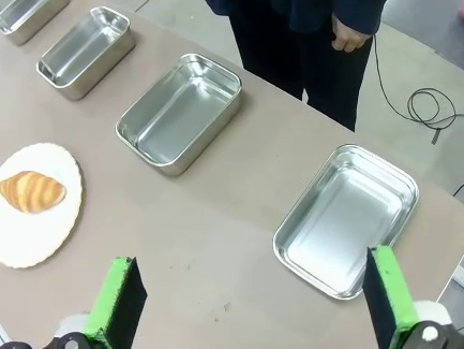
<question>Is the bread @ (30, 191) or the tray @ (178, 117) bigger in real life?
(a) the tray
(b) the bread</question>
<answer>a</answer>
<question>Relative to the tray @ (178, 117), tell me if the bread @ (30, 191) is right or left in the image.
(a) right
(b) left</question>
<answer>b</answer>
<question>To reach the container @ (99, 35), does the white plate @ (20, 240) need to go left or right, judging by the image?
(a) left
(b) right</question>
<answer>b</answer>
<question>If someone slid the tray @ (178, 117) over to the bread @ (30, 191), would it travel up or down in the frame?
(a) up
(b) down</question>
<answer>b</answer>
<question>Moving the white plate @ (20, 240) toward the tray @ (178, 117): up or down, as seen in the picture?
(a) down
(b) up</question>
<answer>b</answer>
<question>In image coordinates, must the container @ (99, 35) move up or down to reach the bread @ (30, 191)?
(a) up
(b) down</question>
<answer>b</answer>
